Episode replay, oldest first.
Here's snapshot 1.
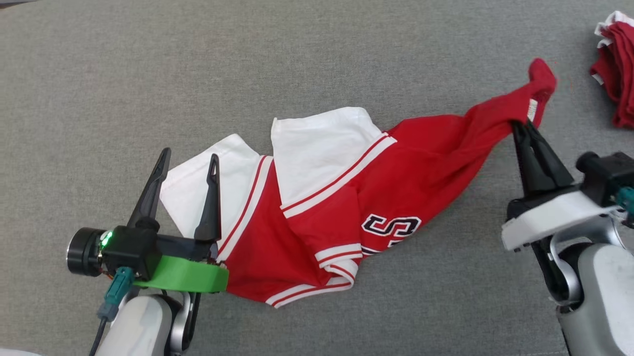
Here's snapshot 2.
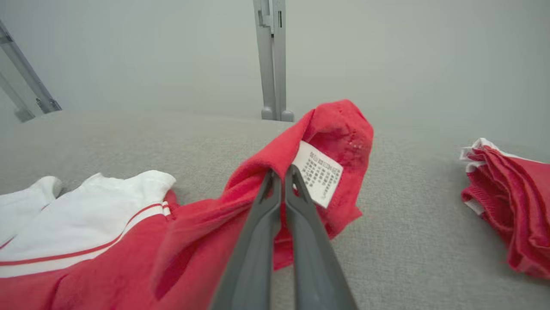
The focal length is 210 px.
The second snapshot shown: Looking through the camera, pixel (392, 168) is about 0.27 metres away.
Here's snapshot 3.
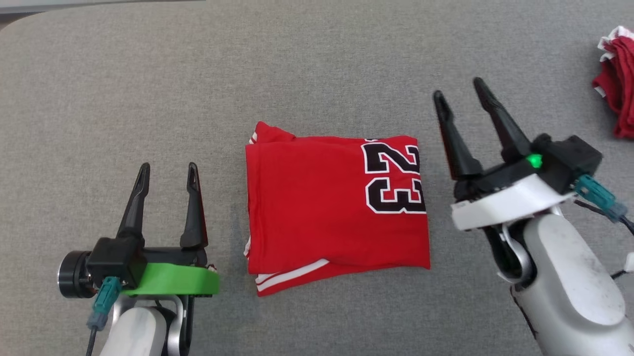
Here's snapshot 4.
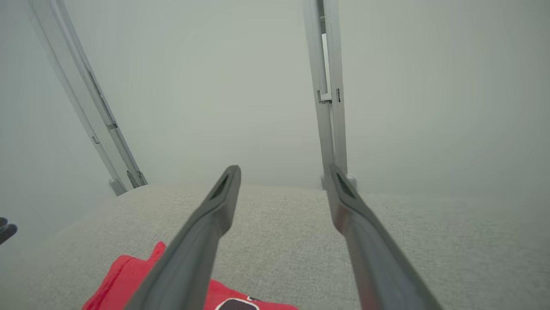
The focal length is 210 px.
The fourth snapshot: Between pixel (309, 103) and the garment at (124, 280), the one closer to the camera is the garment at (124, 280).
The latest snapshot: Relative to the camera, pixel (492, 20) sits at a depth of 0.38 metres.
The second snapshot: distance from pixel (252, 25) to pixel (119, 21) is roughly 0.43 metres
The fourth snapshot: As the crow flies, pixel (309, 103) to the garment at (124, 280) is 0.55 metres.
